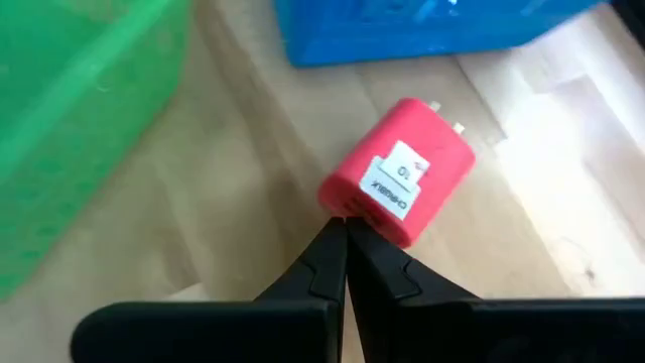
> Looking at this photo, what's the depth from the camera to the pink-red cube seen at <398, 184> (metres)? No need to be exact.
0.10 m
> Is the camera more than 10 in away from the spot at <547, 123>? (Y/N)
N
